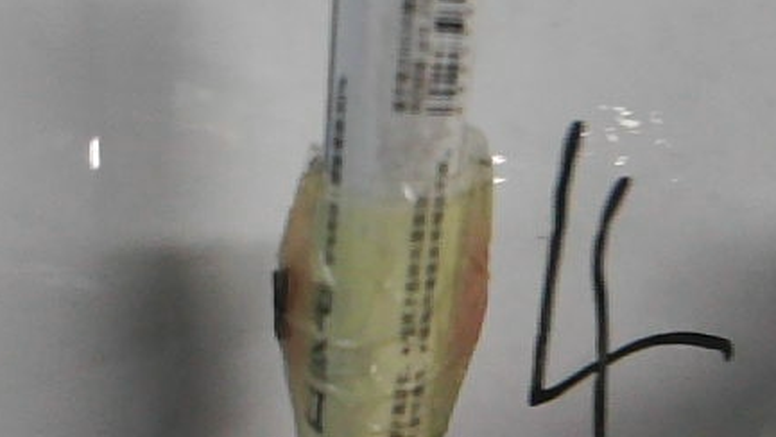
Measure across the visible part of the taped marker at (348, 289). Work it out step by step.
Actual span ~ 2.4 cm
Edge pixels: (273, 284), (485, 299)
Span in pixels = sqrt((485 - 273)**2 + (299 - 284)**2) = 213 px
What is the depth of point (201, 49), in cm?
13.3
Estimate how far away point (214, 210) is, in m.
0.139
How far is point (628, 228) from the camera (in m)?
0.185
